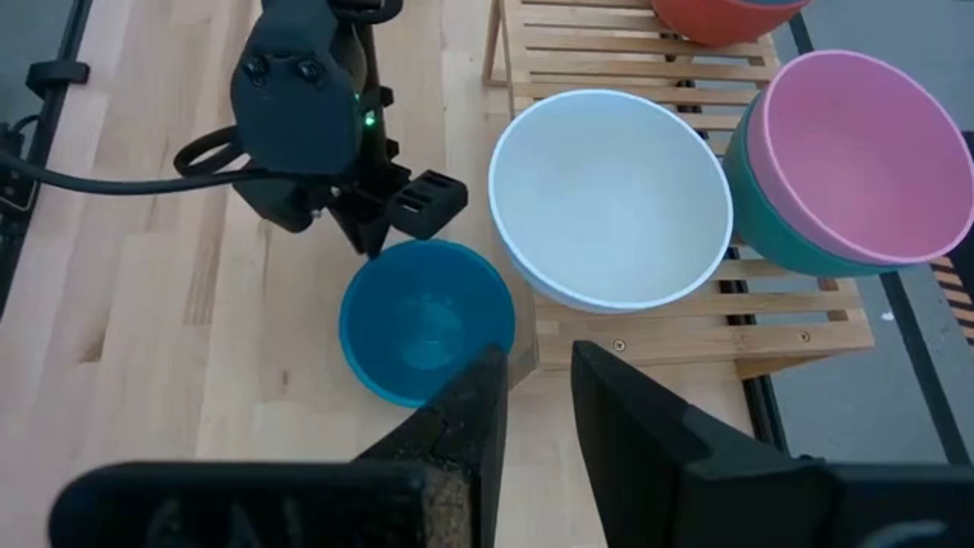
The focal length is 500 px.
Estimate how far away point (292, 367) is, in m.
0.469
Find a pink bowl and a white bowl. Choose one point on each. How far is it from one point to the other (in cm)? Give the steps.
Pink bowl: pixel (860, 157), depth ~ 35.0 cm
White bowl: pixel (614, 212), depth ~ 34.5 cm
Offset across the image ~ 18.4 cm
Depth offset = 35.0 - 34.5 = 0.5 cm
Distance = sqrt(offset across the image**2 + depth offset**2) = sqrt(18.4**2 + 0.5**2) = 18.4 cm
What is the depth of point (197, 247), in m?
0.502
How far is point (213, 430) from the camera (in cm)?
44.1
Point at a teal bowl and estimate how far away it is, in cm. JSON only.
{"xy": [766, 230], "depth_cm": 31.4}
